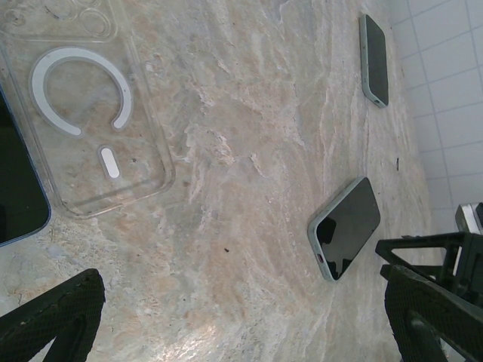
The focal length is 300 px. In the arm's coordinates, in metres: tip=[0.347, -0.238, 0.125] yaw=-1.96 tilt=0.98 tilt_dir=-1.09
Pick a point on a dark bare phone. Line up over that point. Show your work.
Dark bare phone: pixel (14, 188)
Going straight down, the gripper lands at: (111, 265)
Offset right in the picture ≈ -0.054 m
Offset up in the picture ≈ 0.040 m
Picture right, in the arm's axes = (cos(yaw), sin(yaw)) = (cos(-1.96), sin(-1.96)) = (-0.379, -0.925)
Picture up, in the arm's axes = (-sin(yaw), cos(yaw)) = (0.925, -0.379)
Move = offset right × picture right + offset up × picture up = -0.054 × (-0.379, -0.925) + 0.040 × (0.925, -0.379) = (0.057, 0.035) m
New position = tip + move = (0.347, -0.238) + (0.057, 0.035) = (0.404, -0.203) m
Length of the move = √(0.057² + 0.035²) = 0.067 m
Lined up already (within 0.02 m)? 0.067 ≥ 0.02, so no
